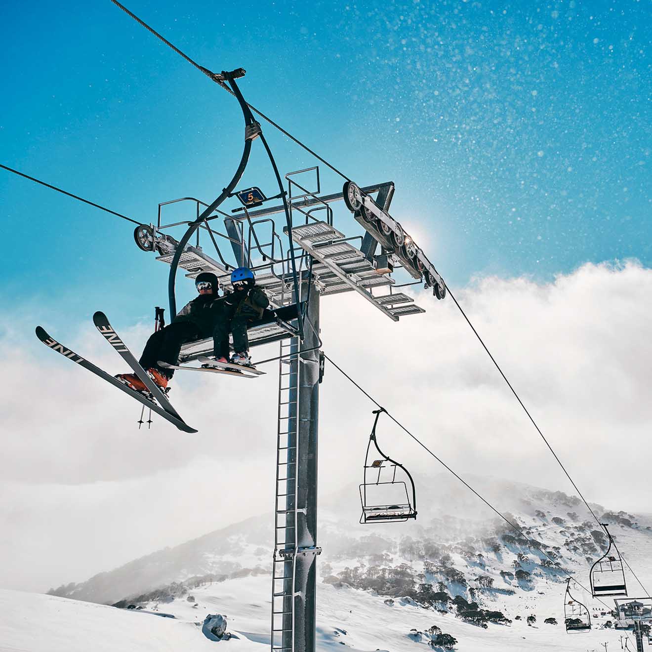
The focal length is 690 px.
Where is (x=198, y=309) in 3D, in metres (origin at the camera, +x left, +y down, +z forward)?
(1.66, -0.21, 8.94)

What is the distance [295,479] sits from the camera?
9906 mm

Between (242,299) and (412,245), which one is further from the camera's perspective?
(412,245)

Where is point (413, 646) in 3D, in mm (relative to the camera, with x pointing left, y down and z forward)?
(-9394, 34376, 73562)

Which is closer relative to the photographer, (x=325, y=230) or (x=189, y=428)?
(x=189, y=428)

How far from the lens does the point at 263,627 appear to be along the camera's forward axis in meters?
59.0

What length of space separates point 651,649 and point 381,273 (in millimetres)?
71099

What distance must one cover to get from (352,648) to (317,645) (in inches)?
166

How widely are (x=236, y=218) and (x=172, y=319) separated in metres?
4.40

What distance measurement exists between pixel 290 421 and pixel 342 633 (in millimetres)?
62923

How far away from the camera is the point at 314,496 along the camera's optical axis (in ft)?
32.7

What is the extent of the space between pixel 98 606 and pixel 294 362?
158 feet

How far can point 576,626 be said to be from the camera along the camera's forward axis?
27.8 meters

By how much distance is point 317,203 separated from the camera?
1045 centimetres

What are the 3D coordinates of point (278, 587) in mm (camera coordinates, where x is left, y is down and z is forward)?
(683, 3740, 9836)

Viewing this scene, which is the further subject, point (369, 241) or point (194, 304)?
point (369, 241)

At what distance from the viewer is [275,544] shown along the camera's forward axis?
32.1ft

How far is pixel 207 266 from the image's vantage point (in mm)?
11703

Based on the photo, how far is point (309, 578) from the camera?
9.69m

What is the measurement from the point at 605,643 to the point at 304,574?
80934 millimetres

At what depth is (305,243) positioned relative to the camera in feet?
34.3
